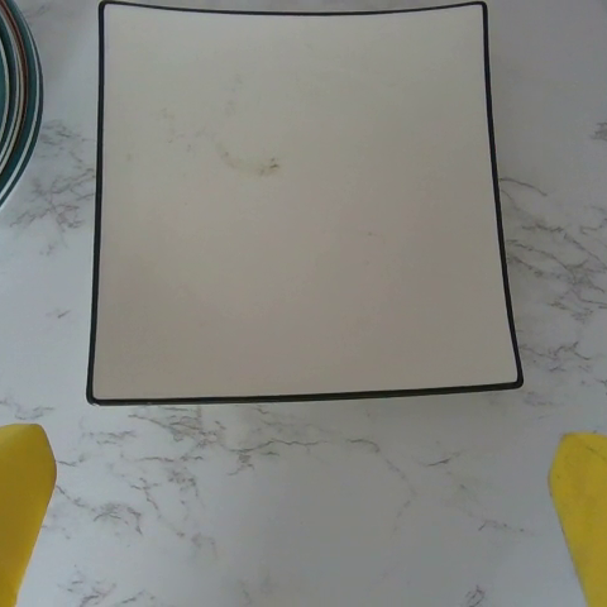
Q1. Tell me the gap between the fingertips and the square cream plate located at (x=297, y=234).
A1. 19.4 centimetres

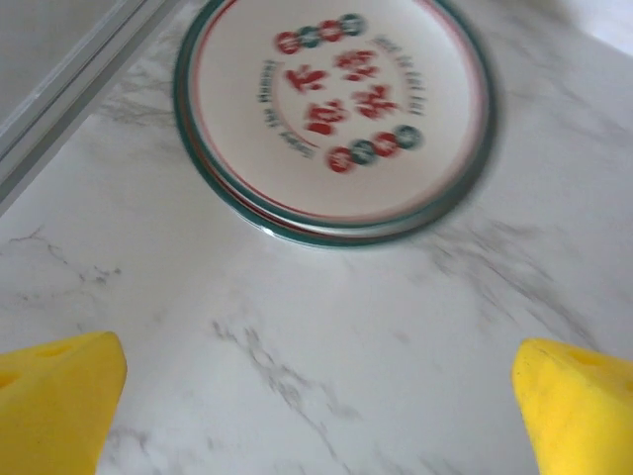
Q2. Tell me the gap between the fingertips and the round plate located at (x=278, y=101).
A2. 18.3 centimetres

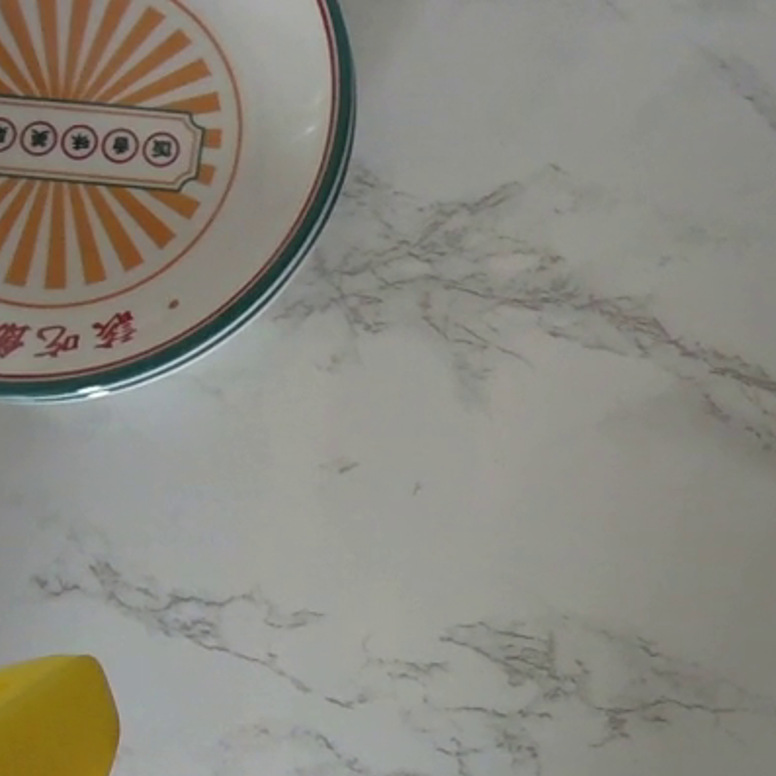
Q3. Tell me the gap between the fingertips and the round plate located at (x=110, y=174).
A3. 25.5 centimetres

